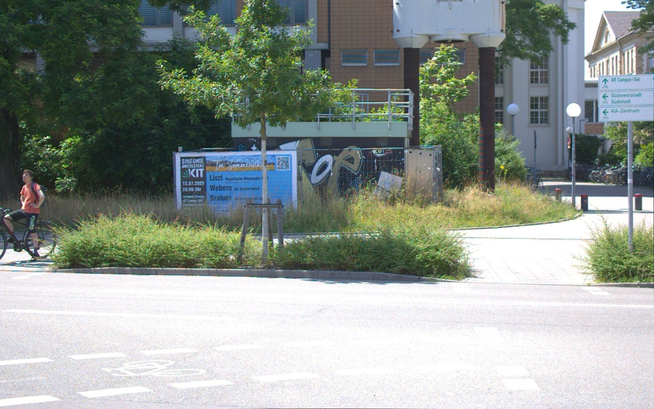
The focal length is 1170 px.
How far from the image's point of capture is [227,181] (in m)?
30.8

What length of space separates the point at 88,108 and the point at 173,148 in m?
6.52

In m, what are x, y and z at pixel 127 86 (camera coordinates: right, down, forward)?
(-5.58, -3.20, 33.03)

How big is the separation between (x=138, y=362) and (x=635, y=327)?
597 cm

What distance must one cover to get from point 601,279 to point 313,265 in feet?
16.1

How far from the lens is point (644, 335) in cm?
1264

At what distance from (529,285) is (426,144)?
18552 millimetres

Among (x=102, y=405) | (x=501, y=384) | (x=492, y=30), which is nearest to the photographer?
(x=102, y=405)

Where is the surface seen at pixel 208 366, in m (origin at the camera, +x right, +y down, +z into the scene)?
(-1.01, 1.45, 10.22)

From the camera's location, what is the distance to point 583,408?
27.3ft

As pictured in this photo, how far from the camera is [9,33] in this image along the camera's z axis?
31.5m

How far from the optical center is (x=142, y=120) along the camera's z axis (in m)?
33.3

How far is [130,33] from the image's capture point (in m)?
32.4

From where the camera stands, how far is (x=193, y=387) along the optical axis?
920 cm

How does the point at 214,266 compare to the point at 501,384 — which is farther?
the point at 214,266

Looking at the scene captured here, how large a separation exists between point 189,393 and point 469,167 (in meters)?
32.0

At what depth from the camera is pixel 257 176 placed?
100 ft

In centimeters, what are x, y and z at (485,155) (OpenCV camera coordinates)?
(563, -156, 4078)

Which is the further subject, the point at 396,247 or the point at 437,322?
the point at 396,247

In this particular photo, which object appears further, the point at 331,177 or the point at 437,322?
the point at 331,177

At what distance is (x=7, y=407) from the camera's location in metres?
8.31

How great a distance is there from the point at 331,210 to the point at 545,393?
20278 mm

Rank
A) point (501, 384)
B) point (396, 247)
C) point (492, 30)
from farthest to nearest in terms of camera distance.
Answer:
1. point (492, 30)
2. point (396, 247)
3. point (501, 384)
